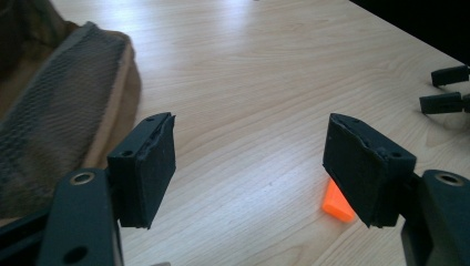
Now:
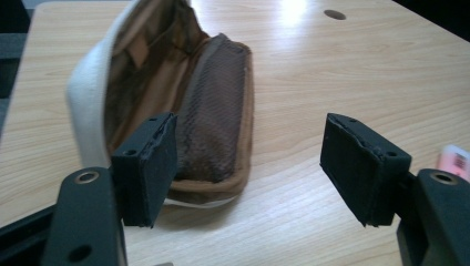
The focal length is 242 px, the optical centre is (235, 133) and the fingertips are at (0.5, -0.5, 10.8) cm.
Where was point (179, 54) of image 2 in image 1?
[46, 51]
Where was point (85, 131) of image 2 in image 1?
out of view
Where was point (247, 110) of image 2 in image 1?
[111, 112]
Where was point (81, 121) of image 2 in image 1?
out of view
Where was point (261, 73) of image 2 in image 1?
[155, 65]
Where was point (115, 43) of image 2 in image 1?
out of view
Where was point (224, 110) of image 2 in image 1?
[72, 116]
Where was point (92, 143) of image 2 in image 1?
out of view
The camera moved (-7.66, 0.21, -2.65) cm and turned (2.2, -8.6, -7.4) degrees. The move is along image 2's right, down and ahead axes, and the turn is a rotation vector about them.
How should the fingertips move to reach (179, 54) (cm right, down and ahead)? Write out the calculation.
Match in image 1: (46, 51)
Lens distortion: small
Corrected for the turn = (46, 51) rotated by (-2.2, 8.6, 7.4) degrees = (110, 49)
Shift in x = 110 − 179 = -69 px
Pixels from centre = 110 − 235 = -125 px
Depth = (focal length × move right − pixels from centre × move ahead) / shift = (242 × (-7.66) − (-125) × (-2.65)) / (-69) = (-1853.72 − 331.25) / (-69) = -2184.97 / (-69) = 31.7 cm
Right of the camera = (x − centre x) × depth / focal length = (179 − 235) × 31.7 / 242 = -7.3 cm
Down from the camera = (y − centre y) × depth / focal length = (54 − 133) × 31.7 / 242 = -10.3 cm
Offset = (right, down, depth) − fingertips = (-7.3, -10.3, 31.7) − (0.5, -0.5, 10.8) = (-7.8, -9.8, 20.9) cm
Would the fingertips close on that exact spot? no
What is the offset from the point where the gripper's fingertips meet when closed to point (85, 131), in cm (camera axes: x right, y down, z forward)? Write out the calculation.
Match in image 1: out of view, so can't triangulate
Depth ≈ 12.9 cm
Right of the camera = (x − centre x) × depth / focal length = (85 − 235) × 12.9 / 242 = -8.0 cm
Down from the camera = (y − centre y) × depth / focal length = (131 − 133) × 12.9 / 242 = -0.1 cm
Offset = (right, down, depth) − fingertips = (-8.0, -0.1, 12.9) − (0.5, -0.5, 10.8) = (-8.5, 0.4, 2.1) cm
Would the fingertips close on that exact spot? no
